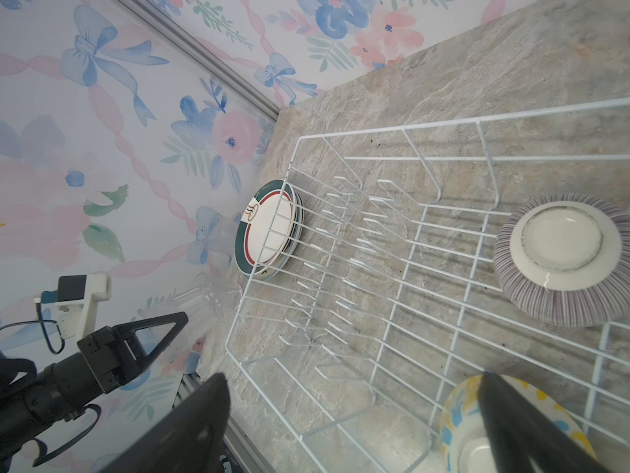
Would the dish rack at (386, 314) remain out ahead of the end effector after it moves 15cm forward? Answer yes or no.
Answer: yes
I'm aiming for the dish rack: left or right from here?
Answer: right
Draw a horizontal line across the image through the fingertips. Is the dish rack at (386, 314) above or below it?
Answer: above
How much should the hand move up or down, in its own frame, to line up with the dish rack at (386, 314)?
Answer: 17.2cm down
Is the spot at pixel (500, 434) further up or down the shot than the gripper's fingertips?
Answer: down
